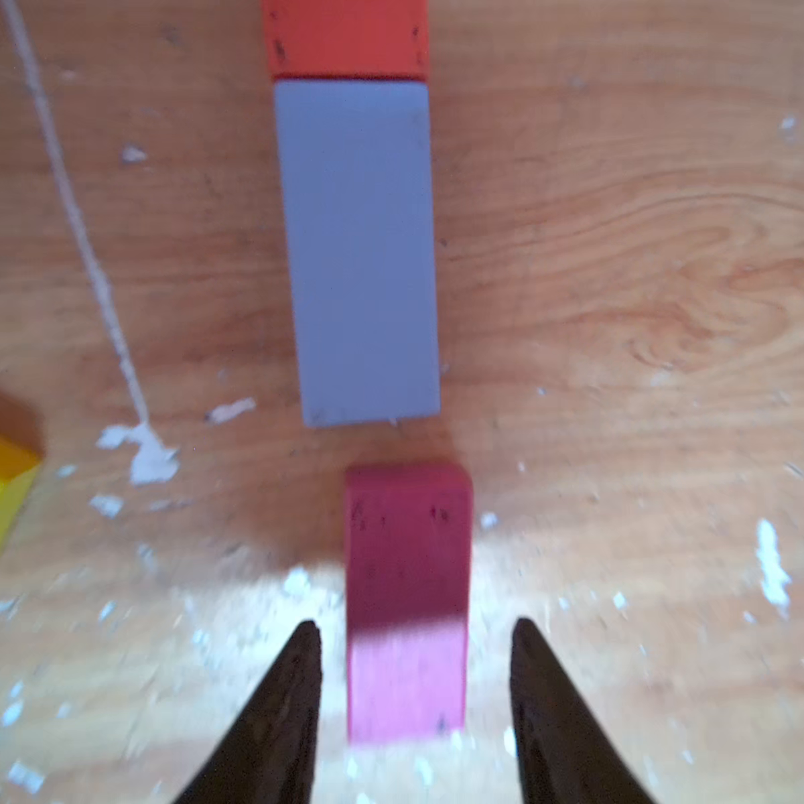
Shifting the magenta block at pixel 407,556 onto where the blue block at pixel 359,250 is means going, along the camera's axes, 0.009 meters to the left, 0.059 meters up and 0.010 meters back.
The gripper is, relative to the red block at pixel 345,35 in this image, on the right.
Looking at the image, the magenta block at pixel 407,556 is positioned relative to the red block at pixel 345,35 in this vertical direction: down.
